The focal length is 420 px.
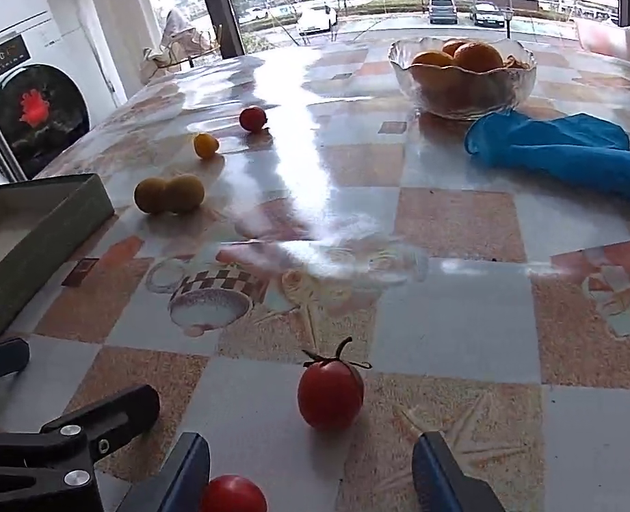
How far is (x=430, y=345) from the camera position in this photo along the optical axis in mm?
153

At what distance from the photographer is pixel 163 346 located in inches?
7.05

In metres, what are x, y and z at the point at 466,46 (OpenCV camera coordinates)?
(0.114, -0.166, 0.282)

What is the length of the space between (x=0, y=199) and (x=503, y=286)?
0.473 metres

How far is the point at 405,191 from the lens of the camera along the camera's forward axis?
0.238 metres

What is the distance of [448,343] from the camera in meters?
0.152

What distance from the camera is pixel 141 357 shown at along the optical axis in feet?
0.579

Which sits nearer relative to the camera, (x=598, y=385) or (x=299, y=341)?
(x=598, y=385)

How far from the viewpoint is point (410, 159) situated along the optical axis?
0.269 meters

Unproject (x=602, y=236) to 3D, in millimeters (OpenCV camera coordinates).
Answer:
(150, -17, 184)

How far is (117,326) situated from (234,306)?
6.5 centimetres

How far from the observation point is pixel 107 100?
5.806ft

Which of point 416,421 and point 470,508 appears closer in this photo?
point 470,508

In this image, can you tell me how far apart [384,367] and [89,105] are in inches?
75.85

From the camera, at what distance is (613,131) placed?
0.231 meters

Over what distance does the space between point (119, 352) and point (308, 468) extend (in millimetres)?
111

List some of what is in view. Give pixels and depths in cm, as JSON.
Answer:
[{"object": "grey tray", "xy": [46, 238], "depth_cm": 24.3}, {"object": "stemmed red tomato", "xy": [330, 391], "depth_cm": 12.6}, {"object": "small red tomato", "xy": [232, 504], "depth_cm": 10.1}]

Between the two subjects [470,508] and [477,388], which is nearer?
[470,508]
